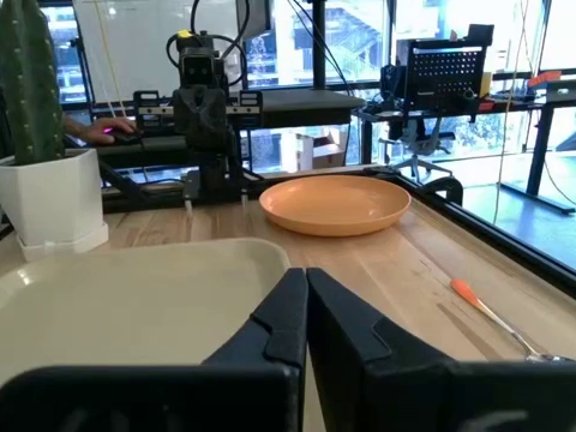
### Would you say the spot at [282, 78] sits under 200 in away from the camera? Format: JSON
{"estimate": true}

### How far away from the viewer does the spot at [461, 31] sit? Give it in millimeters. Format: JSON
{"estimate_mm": 2309}

